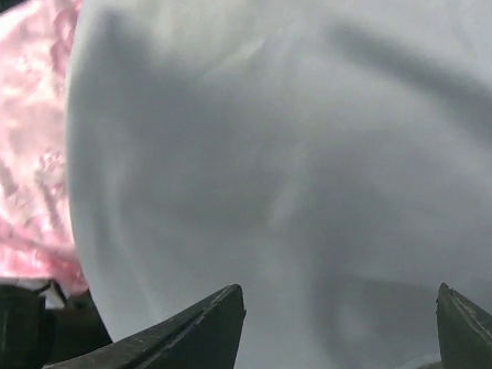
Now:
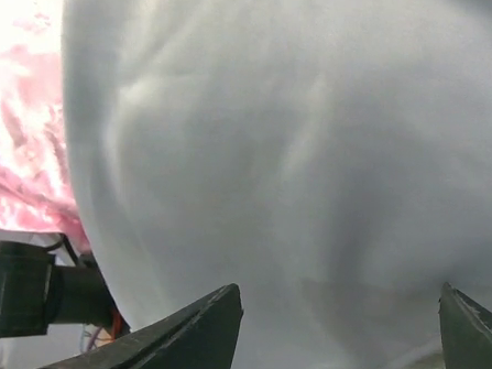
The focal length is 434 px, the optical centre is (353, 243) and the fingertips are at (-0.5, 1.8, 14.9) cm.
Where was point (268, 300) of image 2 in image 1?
[261, 327]
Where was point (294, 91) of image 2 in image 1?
[277, 157]
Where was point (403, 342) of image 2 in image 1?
[383, 362]
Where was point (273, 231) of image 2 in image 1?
[264, 271]
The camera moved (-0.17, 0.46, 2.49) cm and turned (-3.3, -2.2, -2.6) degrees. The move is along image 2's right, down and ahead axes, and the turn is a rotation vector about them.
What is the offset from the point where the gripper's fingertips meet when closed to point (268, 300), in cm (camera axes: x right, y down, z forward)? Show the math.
Same point in image 1: (261, 327)
Lens distortion: small
Without the rotation = (261, 327) rotated by (3.3, 2.2, 2.6) degrees = (276, 297)
Parallax in x = 276 - 268 = 8 px, too small to triangulate
Estimated depth ~ 18.3 cm
Right of the camera = (x - centre x) * depth / focal length = (268 - 353) * 18.3 / 434 = -3.6 cm
Down from the camera = (y - centre y) * depth / focal length = (300 - 243) * 18.3 / 434 = 2.4 cm
Offset = (right, down, depth) - fingertips = (-3.6, 2.4, 18.3) - (-0.5, 1.8, 14.9) = (-3.1, 0.6, 3.4) cm
If I closed now, would that point be between the fingertips? no
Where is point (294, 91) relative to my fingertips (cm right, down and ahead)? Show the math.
Same point in image 1: (277, 157)
Lens distortion: small
Without the rotation = (277, 157) rotated by (3.3, 2.2, 2.6) degrees = (298, 128)
Parallax in y = 128 - 91 = 37 px
Pixels from centre = 128 - 243 = -115 px
Depth = (focal length * move down - pixels from centre * move ahead) / parallax = (434 * 0.46 - (-115) * 2.49) / 37 = (199.64 - (-286.35)) / 37 = 485.99 / 37 = 13.1 cm
Right of the camera = (x - centre x) * depth / focal length = (294 - 353) * 13.1 / 434 = -1.8 cm
Down from the camera = (y - centre y) * depth / focal length = (91 - 243) * 13.1 / 434 = -4.6 cm
Offset = (right, down, depth) - fingertips = (-1.8, -4.6, 13.1) - (-0.5, 1.8, 14.9) = (-1.3, -6.4, -1.8) cm
If I closed now, would that point be between the fingertips? no
